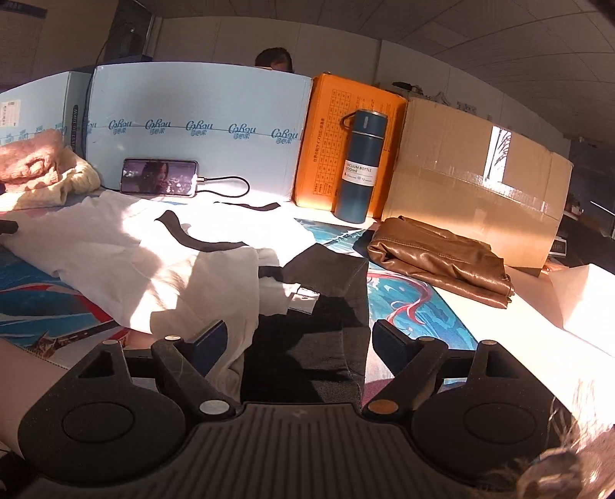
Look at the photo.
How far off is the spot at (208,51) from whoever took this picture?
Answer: 333.3 cm
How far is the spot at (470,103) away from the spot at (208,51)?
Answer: 421.5 cm
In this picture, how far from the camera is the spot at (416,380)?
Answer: 6.5 cm
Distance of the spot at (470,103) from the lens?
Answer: 359.5 cm
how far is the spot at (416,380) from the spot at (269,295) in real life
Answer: 20.1 cm
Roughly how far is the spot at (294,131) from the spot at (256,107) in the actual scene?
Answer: 9.6 cm
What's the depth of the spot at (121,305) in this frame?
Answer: 19.3 cm
